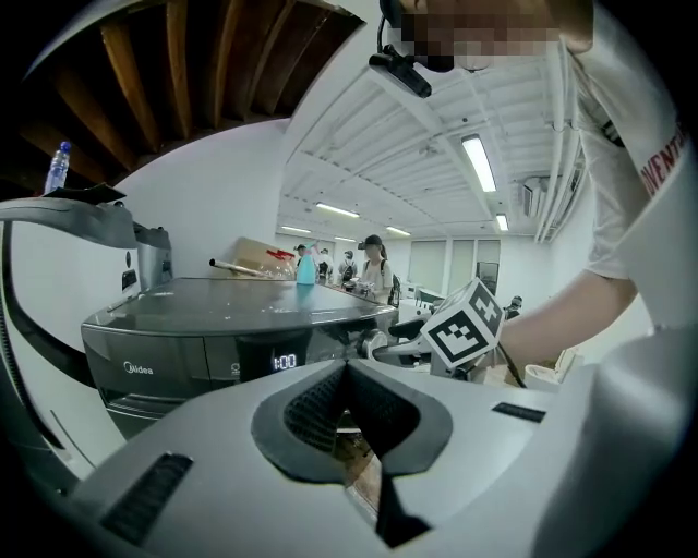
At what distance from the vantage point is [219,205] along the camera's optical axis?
1.211 m

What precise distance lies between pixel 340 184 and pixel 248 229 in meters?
2.318

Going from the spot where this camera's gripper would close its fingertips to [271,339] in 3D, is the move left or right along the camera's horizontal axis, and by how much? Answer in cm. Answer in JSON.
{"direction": "left", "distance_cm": 10.6}

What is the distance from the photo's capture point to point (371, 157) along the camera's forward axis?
2.139m

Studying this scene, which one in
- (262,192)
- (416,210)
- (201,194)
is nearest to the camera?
(201,194)

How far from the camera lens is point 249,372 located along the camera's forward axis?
183mm

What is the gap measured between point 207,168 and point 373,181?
2702 millimetres

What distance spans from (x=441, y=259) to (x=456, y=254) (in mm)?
514

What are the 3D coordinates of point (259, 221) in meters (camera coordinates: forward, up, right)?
(1.533, 0.588, -0.881)

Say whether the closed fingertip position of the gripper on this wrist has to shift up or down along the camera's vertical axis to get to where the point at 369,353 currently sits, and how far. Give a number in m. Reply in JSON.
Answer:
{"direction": "down", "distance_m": 0.087}

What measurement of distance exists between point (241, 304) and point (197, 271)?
141.1 centimetres

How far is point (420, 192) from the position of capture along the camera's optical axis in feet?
9.742

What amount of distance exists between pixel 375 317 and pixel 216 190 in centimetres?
171.6

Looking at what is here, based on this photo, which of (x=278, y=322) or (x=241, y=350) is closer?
(x=241, y=350)

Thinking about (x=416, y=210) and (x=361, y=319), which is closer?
(x=361, y=319)

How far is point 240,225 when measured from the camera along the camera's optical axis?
139.1 centimetres

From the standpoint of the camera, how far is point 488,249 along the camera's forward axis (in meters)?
4.030

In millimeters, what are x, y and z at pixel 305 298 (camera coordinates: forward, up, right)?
(427, -50, -103)

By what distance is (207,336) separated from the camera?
15.7 centimetres

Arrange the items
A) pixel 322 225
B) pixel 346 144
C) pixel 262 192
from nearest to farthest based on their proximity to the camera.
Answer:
pixel 262 192, pixel 346 144, pixel 322 225

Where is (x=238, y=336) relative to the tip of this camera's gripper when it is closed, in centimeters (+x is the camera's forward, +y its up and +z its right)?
(6.8, -1.7, -14.0)

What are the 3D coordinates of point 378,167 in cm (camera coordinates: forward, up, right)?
(237.6, 183.4, 55.3)

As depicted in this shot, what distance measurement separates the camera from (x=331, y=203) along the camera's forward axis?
4.085 metres

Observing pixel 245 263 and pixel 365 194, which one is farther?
pixel 365 194

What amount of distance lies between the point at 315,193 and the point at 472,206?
3.589m

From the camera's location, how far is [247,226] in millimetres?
1444

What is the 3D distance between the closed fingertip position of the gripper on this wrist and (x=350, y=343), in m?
0.185
